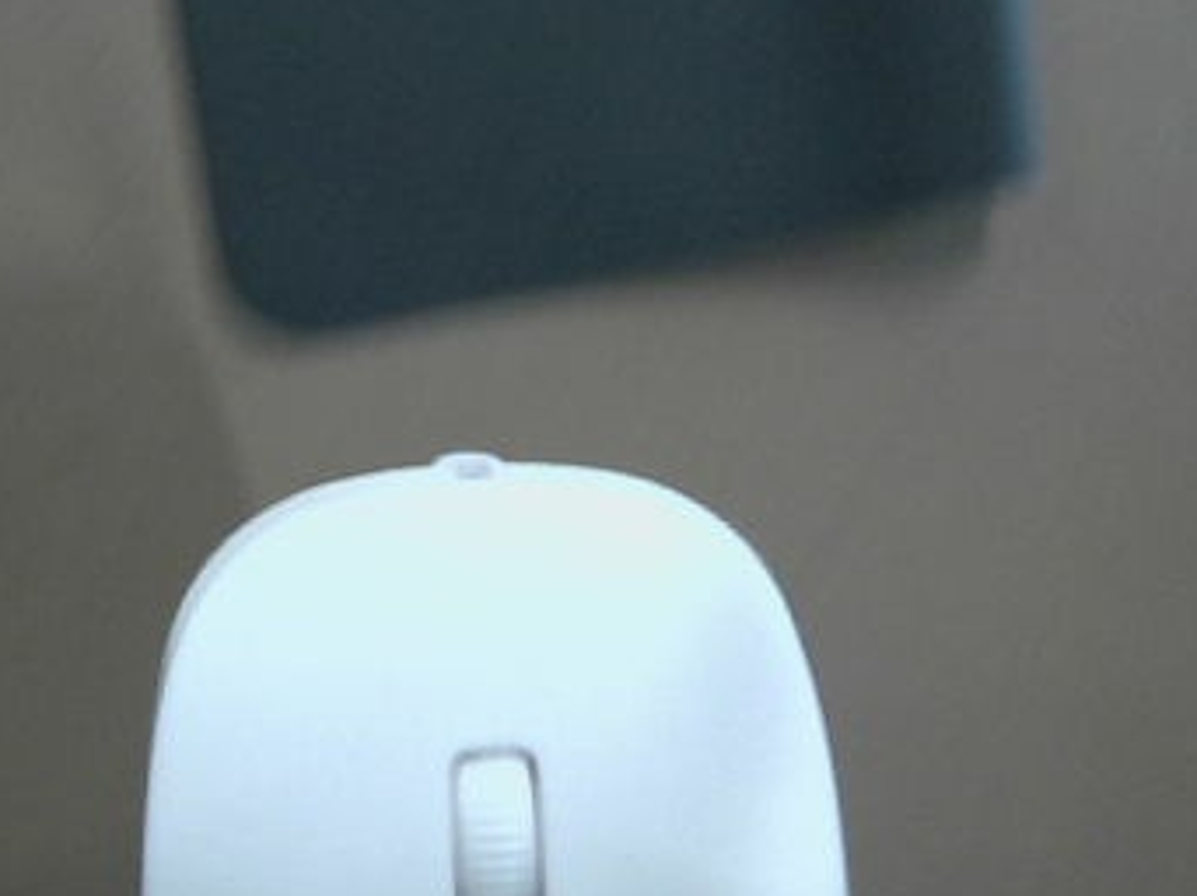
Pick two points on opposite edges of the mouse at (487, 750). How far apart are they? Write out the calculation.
Real size ≈ 5.4 cm
Endpoints: (152, 750), (831, 750)
Apparent size = 831 - 152 = 679 px
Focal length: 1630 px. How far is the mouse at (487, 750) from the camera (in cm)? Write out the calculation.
Distance from the camera = focal length × real size / apparent size = 1630 × 5.4 / 679 = 13.0 cm
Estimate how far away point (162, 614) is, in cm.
20.8
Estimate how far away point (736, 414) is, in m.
0.23
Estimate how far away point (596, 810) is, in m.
0.13
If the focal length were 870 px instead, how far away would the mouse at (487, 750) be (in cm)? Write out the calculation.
Distance from the camera = focal length × real size / apparent size = 870 × 5.4 / 679 = 6.9 cm
